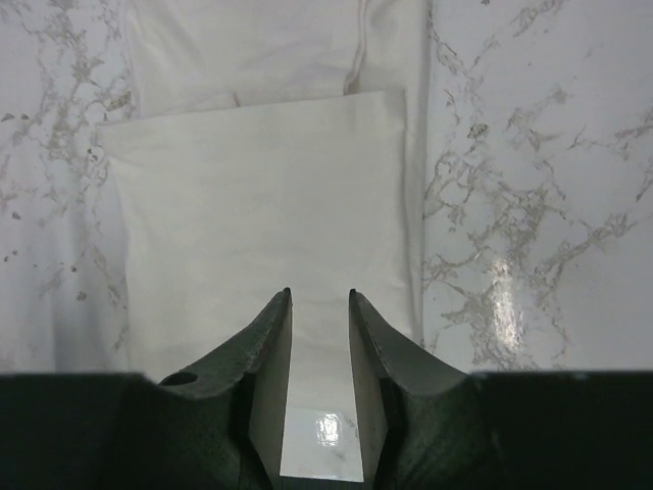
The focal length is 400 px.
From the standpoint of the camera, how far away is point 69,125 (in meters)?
0.344

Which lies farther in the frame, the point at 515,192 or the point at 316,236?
the point at 316,236

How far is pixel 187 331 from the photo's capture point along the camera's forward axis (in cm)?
31.0

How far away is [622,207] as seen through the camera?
0.750ft

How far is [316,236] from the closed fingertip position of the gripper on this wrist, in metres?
0.134

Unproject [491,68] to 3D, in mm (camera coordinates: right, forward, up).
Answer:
(105, 248, 111)

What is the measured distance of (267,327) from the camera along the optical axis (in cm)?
10.8

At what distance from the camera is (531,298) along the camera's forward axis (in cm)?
24.2

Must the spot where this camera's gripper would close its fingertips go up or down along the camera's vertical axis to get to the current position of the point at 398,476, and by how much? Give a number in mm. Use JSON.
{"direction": "down", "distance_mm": 17}

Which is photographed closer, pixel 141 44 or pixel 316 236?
pixel 316 236

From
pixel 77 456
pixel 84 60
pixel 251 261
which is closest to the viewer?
pixel 77 456

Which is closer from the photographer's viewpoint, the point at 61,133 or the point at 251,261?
the point at 251,261

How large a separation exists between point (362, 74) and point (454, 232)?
12.4 cm

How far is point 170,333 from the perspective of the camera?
31.4cm

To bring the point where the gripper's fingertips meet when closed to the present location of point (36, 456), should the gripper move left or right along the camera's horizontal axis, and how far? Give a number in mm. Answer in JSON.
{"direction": "left", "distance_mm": 20}

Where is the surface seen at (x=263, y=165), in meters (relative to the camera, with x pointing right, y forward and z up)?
(-0.044, 0.291, 0.058)

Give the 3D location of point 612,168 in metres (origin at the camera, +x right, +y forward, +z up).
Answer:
(0.168, 0.230, 0.045)

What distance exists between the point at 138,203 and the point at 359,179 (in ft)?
0.601

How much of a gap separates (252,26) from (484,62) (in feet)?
0.551

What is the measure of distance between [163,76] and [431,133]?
21.5 centimetres

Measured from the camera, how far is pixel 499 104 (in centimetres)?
24.7

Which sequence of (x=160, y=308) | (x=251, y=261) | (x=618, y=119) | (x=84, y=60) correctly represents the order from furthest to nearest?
(x=84, y=60), (x=160, y=308), (x=251, y=261), (x=618, y=119)

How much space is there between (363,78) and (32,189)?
0.309m

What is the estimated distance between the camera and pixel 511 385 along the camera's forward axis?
33 mm

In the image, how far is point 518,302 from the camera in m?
0.244

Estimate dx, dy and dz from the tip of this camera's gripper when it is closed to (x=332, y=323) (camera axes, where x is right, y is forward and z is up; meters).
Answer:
(0.007, 0.128, -0.033)

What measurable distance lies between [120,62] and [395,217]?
0.262m
